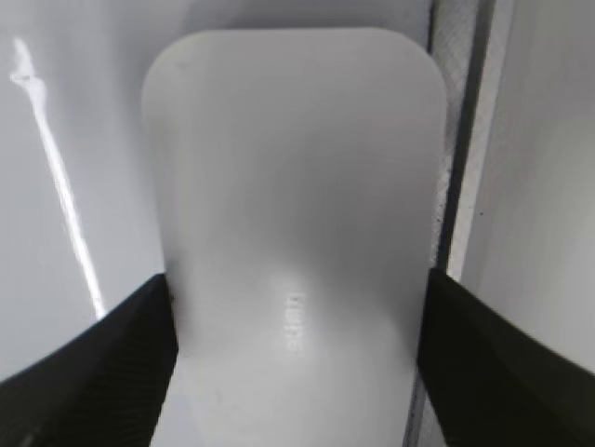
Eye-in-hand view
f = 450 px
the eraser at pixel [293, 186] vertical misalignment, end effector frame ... 3.7 cm up
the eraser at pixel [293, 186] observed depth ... 9.8 cm
